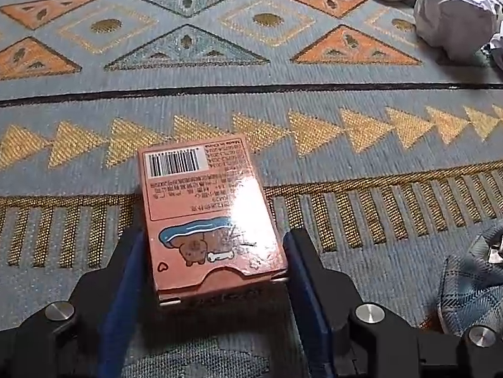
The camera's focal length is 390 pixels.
[INFO] width of the orange card box: 0.037 m
[INFO] the patterned rug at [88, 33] distance from lens: 0.219 m
[INFO] Distance (the orange card box at [215, 242], the patterned rug at [88, 33]): 0.160 m
